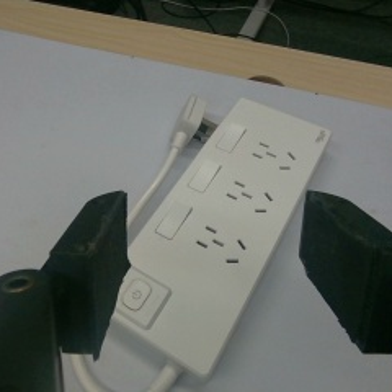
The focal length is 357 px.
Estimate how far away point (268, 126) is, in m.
0.295
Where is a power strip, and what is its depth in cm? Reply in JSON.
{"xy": [246, 203], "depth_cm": 25.6}
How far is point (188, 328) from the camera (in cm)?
21.2
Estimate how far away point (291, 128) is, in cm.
29.3
